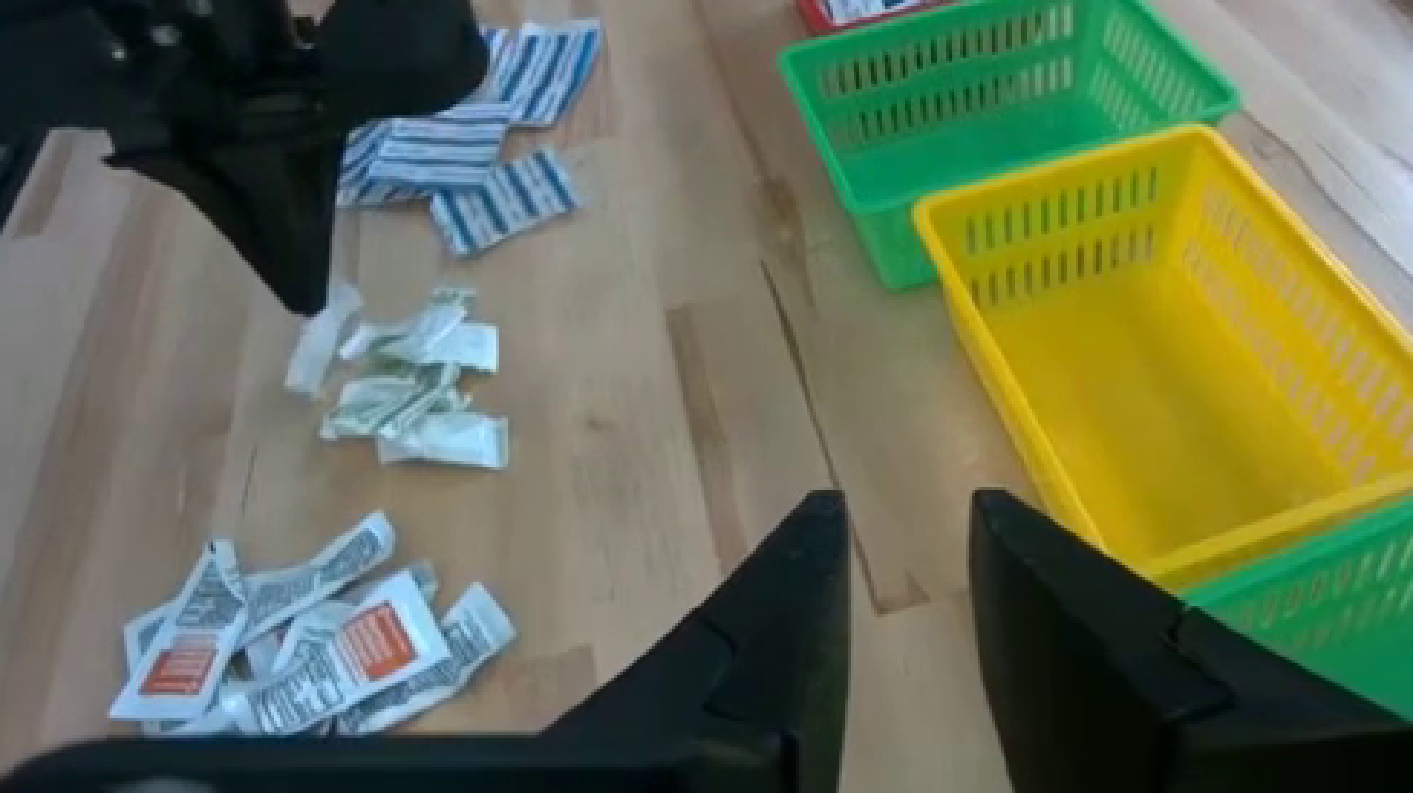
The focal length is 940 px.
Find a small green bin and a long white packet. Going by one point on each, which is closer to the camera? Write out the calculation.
Small green bin: pixel (1039, 70), depth ≈ 42.6 cm
Long white packet: pixel (387, 644), depth ≈ 28.9 cm
Compare the depths: 28.9 < 42.6
Closer: long white packet
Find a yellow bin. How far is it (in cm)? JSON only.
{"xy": [1227, 402], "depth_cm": 32.2}
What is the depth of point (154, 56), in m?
0.270
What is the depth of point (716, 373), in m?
0.359
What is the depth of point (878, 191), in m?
0.413
